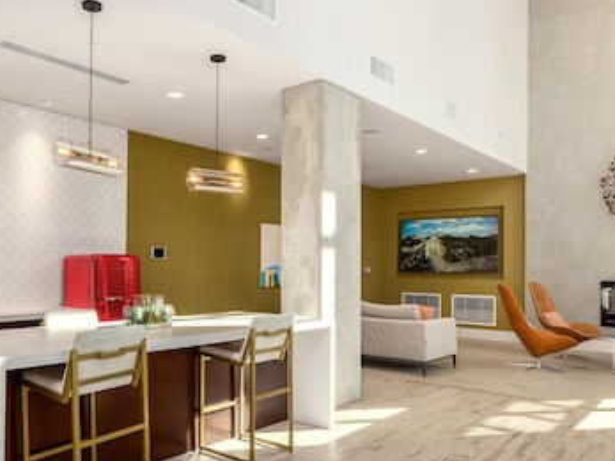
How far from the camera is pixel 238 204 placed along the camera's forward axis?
9098mm

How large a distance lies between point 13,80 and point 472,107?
19.8 feet

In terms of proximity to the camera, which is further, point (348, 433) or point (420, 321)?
point (420, 321)

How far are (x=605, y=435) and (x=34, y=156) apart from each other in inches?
240

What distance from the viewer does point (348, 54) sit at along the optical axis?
5636 millimetres

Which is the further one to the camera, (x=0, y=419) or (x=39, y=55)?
(x=39, y=55)

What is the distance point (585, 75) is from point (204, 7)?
8156 millimetres

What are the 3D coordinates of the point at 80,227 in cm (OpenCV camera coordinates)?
(-271, -3, 647)

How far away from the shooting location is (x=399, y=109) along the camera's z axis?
6516 millimetres

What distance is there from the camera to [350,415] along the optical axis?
5.20 meters

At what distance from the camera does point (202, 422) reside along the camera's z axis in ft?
13.3

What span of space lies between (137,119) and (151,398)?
4.02 meters

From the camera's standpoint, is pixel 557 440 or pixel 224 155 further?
pixel 224 155

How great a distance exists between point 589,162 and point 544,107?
3.94 feet

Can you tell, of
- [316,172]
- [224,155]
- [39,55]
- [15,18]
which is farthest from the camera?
[224,155]

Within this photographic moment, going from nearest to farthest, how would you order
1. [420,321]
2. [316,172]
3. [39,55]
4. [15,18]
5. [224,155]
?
[15,18] < [39,55] < [316,172] < [420,321] < [224,155]

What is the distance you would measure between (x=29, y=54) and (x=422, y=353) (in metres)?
5.38

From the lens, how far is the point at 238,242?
902cm

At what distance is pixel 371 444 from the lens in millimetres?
4381

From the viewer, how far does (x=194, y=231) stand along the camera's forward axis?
8.16 m

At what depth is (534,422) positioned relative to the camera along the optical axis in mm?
5281

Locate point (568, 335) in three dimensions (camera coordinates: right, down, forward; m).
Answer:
(3.58, 1.50, 8.43)

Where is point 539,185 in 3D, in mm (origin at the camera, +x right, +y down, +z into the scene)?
(3903, -741, 10459)
